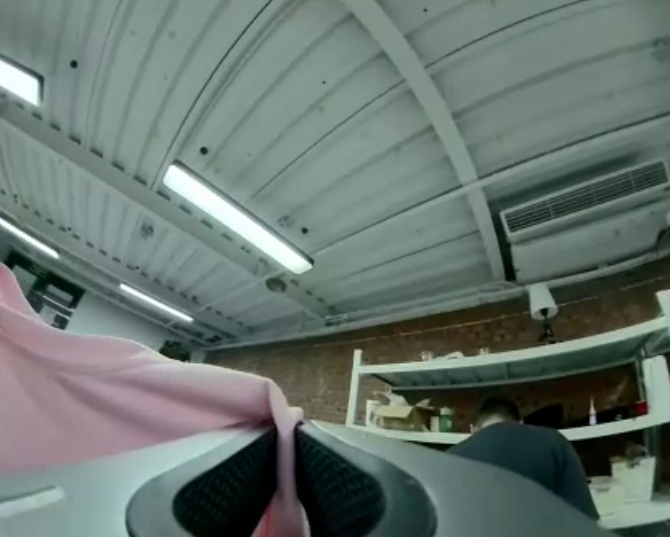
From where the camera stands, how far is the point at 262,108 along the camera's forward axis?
1.289m

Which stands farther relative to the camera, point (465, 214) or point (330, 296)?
point (330, 296)

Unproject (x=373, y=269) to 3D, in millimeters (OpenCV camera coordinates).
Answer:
(382, 5, 2442)

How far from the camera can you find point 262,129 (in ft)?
4.570

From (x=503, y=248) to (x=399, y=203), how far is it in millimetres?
893

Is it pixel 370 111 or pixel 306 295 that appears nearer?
pixel 370 111

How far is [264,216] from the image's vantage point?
1996 millimetres

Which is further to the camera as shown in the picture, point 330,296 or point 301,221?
point 330,296

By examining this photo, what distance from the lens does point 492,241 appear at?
5.518ft

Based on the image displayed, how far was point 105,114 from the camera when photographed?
115.9 cm

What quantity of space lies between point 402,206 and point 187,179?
1456 mm

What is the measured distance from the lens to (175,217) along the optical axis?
1.881 meters

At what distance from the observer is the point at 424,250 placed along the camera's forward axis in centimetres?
213.6

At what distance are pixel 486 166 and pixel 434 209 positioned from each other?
1.534ft

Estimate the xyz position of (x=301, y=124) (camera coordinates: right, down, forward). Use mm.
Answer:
(-173, -865, 1372)

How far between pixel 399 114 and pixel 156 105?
1.490m

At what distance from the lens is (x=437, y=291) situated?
2.549m
